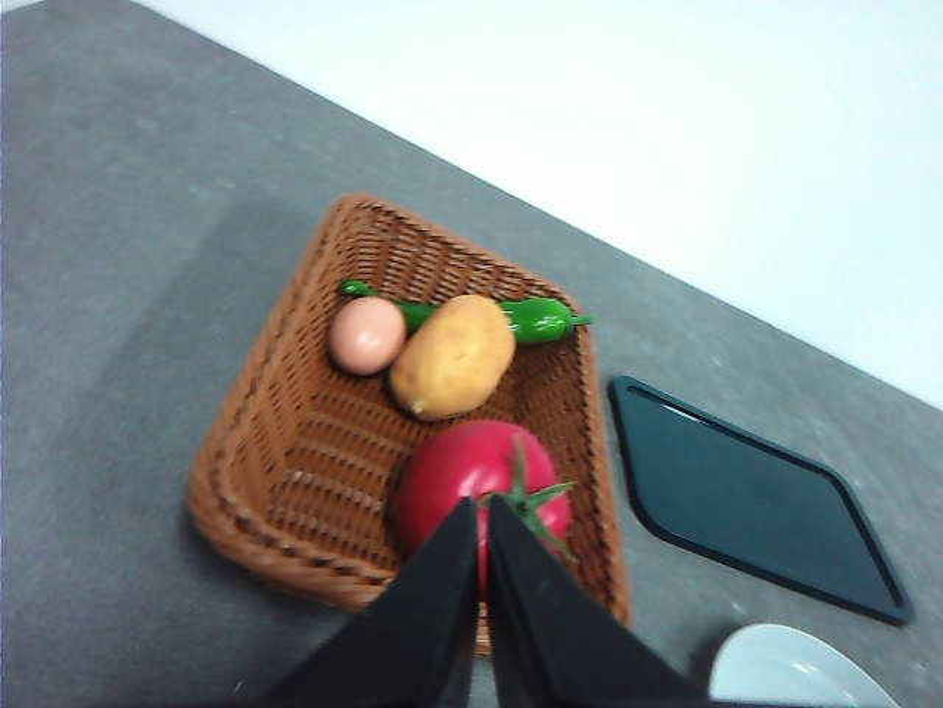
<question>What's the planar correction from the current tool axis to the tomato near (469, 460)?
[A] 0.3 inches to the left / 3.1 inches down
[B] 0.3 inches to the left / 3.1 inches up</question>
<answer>A</answer>
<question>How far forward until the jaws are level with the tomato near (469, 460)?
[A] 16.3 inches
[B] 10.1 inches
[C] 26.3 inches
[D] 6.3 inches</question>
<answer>D</answer>
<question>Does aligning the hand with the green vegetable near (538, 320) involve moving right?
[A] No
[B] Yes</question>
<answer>B</answer>
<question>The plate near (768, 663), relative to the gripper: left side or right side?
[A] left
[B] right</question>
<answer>B</answer>
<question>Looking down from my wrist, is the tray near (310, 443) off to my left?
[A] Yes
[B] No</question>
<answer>A</answer>
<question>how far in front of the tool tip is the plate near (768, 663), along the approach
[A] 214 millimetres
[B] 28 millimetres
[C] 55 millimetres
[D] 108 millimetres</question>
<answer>A</answer>
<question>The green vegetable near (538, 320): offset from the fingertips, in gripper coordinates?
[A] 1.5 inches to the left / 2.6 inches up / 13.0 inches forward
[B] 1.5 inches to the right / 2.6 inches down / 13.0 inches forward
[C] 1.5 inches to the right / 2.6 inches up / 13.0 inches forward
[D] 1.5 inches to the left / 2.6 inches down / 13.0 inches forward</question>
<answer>B</answer>
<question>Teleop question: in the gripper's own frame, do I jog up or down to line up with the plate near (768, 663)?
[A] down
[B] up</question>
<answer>A</answer>
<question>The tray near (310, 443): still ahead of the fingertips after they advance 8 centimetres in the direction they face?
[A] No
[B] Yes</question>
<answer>B</answer>
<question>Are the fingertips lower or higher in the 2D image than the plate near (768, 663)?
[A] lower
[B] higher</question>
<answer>B</answer>
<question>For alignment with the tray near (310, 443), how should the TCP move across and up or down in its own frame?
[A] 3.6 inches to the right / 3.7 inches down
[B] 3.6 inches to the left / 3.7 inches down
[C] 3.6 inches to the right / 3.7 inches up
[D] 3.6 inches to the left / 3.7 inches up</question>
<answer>B</answer>
